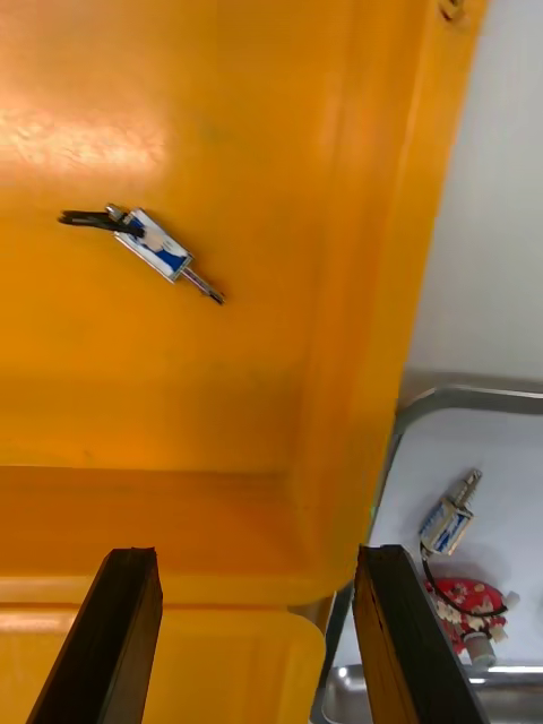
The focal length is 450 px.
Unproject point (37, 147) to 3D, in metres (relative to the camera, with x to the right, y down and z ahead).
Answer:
(-0.091, -0.083, 0.179)

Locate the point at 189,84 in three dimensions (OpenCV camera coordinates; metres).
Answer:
(-0.028, -0.107, 0.176)

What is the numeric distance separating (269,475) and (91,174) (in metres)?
0.171

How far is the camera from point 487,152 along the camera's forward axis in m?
0.198

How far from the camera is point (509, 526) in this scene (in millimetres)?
274

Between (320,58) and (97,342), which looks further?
(97,342)

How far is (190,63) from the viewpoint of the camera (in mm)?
174

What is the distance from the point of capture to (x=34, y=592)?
0.179 m

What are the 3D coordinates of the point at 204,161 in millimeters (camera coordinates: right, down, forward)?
(-24, -80, 187)

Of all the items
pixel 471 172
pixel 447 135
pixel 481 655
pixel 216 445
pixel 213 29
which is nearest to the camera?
pixel 447 135

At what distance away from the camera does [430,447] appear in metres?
0.248

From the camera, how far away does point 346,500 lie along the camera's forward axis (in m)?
0.176

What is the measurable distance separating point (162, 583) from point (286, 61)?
0.715 ft

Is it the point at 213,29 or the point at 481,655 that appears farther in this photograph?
the point at 481,655

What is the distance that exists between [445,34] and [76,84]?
0.134 metres

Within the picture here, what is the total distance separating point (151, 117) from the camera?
0.587 feet

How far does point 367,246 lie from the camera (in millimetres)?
160

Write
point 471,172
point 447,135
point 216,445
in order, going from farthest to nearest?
point 216,445
point 471,172
point 447,135

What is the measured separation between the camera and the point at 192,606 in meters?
0.191

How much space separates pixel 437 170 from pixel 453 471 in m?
0.180

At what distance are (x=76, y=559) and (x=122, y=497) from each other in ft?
0.133

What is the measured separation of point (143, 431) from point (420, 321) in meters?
0.152

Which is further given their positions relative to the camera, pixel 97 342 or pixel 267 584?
pixel 97 342
